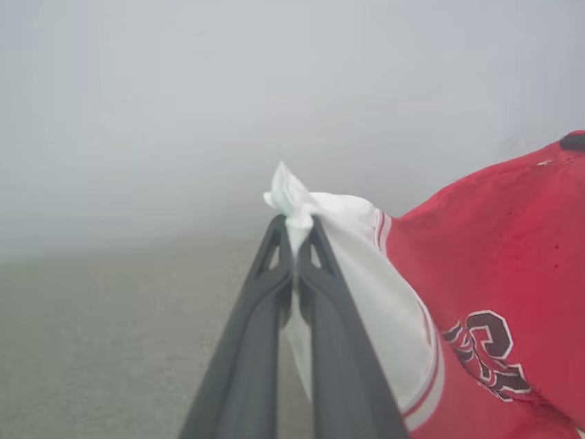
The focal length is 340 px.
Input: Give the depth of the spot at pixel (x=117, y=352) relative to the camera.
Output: 33.2 cm.
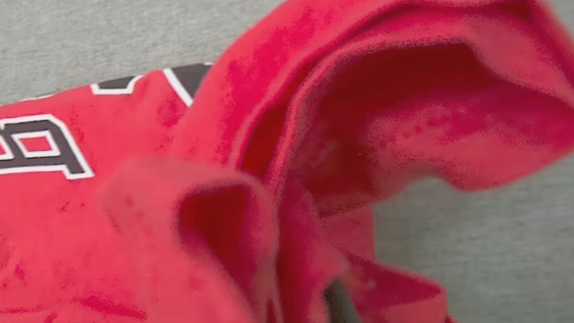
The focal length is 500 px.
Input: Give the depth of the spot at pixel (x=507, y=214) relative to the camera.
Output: 15.9 cm.
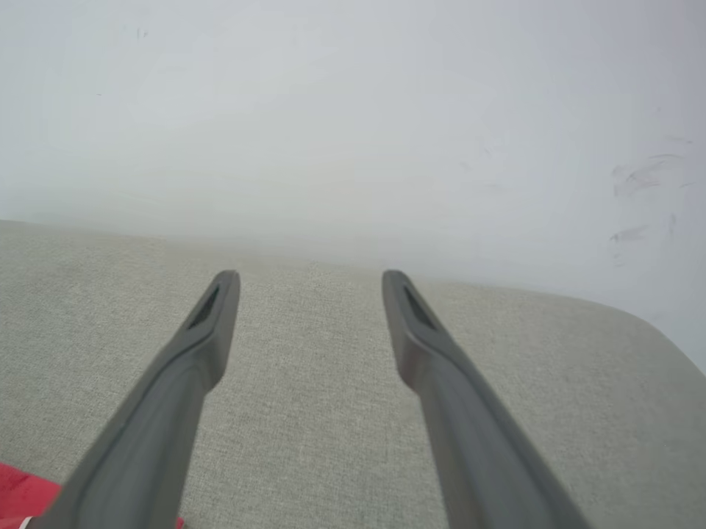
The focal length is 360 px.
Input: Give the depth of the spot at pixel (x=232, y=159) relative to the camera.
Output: 57.8 cm.
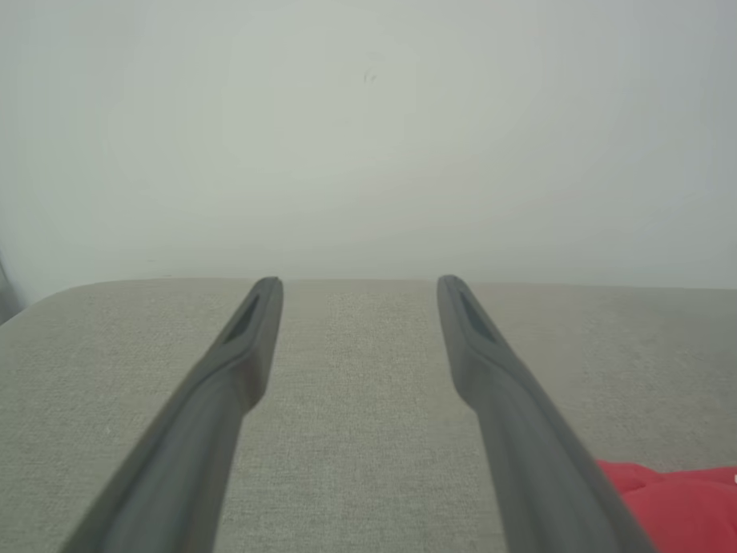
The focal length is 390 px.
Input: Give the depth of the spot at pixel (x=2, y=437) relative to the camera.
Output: 26.7 cm.
